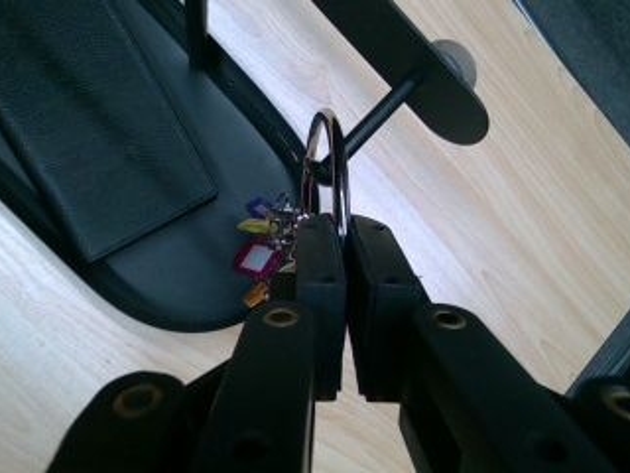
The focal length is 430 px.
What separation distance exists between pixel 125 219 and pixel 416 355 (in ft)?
0.748

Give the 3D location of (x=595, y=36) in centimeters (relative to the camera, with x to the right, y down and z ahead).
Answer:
(76.2, -54.4, 117.4)

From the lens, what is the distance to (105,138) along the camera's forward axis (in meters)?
0.259

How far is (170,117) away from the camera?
0.874 feet

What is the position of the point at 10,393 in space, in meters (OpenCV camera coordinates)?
(-0.188, 0.097, 0.257)

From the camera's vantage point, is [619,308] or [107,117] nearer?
[107,117]

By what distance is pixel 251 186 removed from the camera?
292 mm

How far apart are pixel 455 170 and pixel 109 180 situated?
246 mm

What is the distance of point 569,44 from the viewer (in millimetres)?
1154

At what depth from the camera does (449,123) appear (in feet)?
0.418

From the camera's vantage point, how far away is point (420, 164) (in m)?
0.325

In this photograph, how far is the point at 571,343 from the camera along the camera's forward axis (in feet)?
1.153

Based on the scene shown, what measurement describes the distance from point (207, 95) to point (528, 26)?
0.870ft

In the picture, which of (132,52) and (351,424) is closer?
(132,52)

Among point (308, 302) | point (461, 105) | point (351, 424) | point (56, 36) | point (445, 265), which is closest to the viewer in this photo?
point (308, 302)

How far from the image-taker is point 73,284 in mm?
267

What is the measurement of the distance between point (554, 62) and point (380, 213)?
0.199 metres
